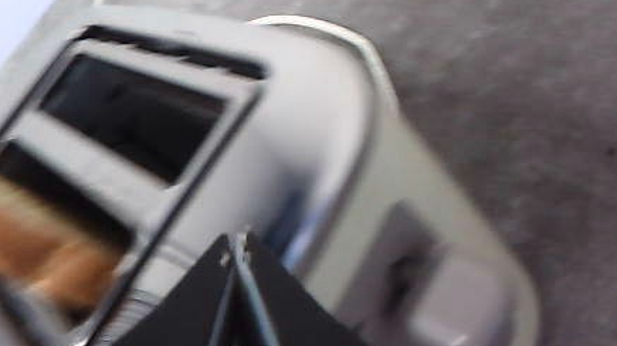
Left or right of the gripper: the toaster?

That's left.

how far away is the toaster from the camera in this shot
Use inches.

It's about 9.6 inches away.

